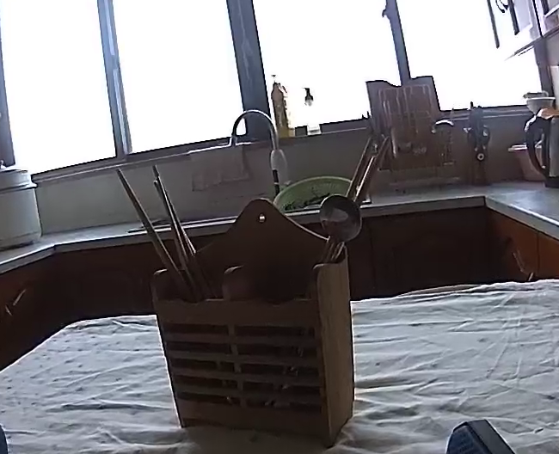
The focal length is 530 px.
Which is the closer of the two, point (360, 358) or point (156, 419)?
point (156, 419)

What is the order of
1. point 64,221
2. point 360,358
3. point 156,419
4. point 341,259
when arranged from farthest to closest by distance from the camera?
1. point 64,221
2. point 360,358
3. point 156,419
4. point 341,259

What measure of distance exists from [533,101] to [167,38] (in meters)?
1.658

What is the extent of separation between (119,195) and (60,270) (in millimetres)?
628

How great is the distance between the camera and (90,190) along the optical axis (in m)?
2.319

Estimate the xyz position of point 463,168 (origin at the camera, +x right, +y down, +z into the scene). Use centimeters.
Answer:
(67.6, -22.1, 185.5)

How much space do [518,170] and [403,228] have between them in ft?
2.188

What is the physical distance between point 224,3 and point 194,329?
219.9 centimetres

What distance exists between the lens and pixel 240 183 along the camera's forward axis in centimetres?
214.7

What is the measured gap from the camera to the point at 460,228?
1.503 meters

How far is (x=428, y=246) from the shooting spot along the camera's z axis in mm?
1526

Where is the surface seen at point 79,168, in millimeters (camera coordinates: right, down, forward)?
(-941, -290, 2384)

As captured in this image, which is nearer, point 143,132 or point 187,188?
point 187,188

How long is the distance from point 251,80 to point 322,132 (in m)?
0.463

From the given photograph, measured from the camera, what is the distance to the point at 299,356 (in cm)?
37.8

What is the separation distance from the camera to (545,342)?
50.0 centimetres

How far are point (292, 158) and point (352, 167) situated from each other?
0.773ft

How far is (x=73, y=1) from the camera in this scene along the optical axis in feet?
7.812

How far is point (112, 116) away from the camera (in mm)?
2416

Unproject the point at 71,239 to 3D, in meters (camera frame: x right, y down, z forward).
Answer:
(-0.750, 0.039, 1.822)

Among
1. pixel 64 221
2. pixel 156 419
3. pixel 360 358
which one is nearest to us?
pixel 156 419

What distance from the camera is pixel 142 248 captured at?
1671mm

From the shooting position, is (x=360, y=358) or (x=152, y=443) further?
(x=360, y=358)
